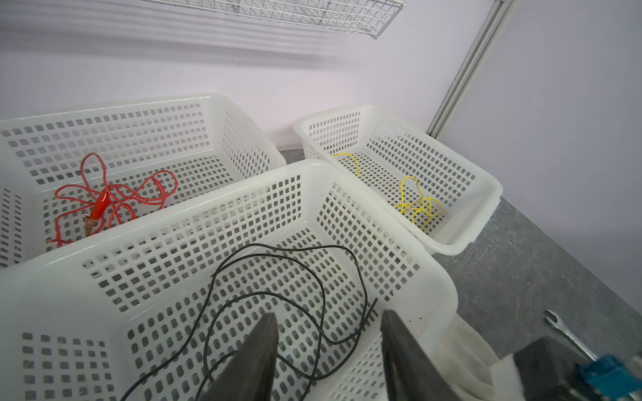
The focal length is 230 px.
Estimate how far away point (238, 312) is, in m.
0.28
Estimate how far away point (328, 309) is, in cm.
30.7
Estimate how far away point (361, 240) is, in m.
0.33
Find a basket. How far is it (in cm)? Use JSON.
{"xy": [393, 151], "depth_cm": 55.3}
